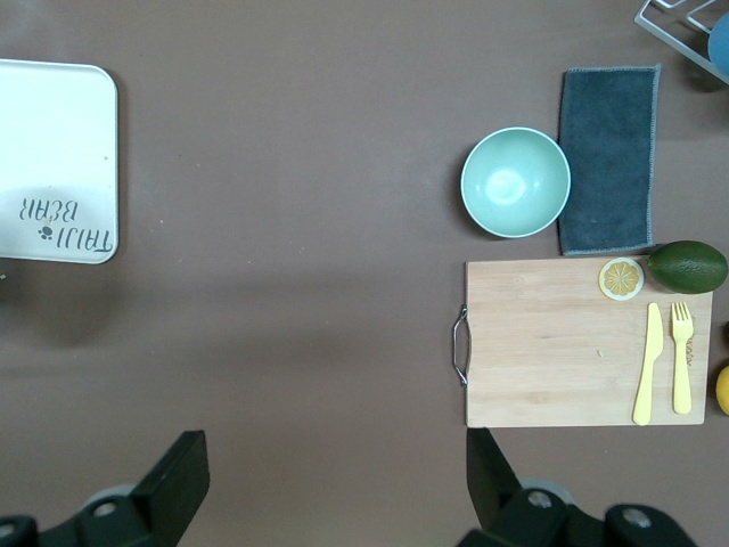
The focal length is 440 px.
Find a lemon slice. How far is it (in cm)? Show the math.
Location: (621, 276)
Edges: (599, 279), (644, 279)
Span in pixels = 644 - 599 = 45 px
Actual span: about 5.9 cm
Depth = focal length * actual span / span in pixels = 440 * 5.9 / 45 = 57.7 cm
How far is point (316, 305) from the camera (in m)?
0.62
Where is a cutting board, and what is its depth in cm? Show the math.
Location: (558, 348)
Edges: (471, 341), (707, 341)
Span in pixels = 707 - 471 = 236 px
Actual span: about 32.4 cm
Depth = focal length * actual span / span in pixels = 440 * 32.4 / 236 = 60.4 cm
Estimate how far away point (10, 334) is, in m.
0.64
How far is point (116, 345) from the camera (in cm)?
63.6
